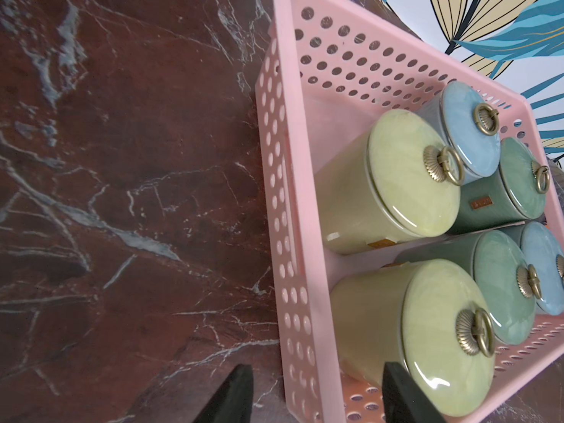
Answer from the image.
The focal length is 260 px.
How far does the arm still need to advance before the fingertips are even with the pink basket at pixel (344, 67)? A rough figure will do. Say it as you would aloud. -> Nineteen centimetres.
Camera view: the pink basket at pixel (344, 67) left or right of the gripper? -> Right.
